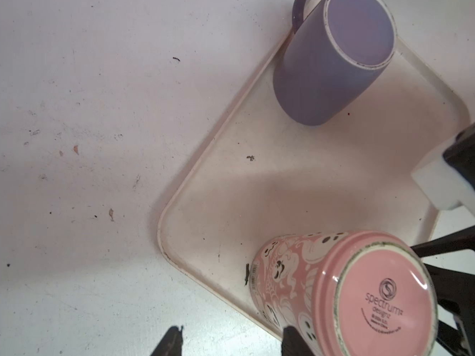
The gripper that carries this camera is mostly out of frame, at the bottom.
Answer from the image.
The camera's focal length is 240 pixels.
### Is the purple mug at pixel (332, 67) positioned to the left or right of the gripper in this frame?
Right

### Along the gripper's pointing direction, would the purple mug at pixel (332, 67) lie beyond a 20 centimetres advance?
No

